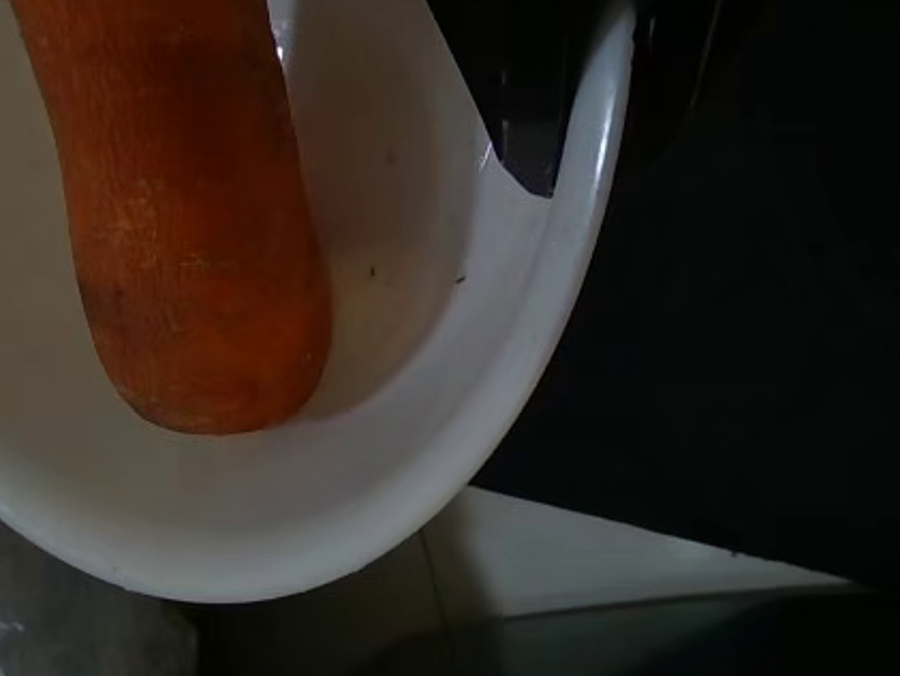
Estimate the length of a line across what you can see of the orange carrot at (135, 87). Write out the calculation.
Physical size ≈ 3.1 cm
Edge pixels: (47, 111), (277, 51)
Size in pixels = √((277 − 47)² + (111 − 51)²) = 238 px
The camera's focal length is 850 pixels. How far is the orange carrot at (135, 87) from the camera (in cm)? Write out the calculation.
Depth = focal length × physical size ÷ size in pixels = 850 × 3.1 ÷ 238 = 11.1 cm
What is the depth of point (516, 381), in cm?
9.1
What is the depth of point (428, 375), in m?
0.122
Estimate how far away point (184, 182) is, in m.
0.108
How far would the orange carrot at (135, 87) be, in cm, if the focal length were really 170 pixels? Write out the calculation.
Depth = focal length × physical size ÷ size in pixels = 170 × 3.1 ÷ 238 = 2.2 cm
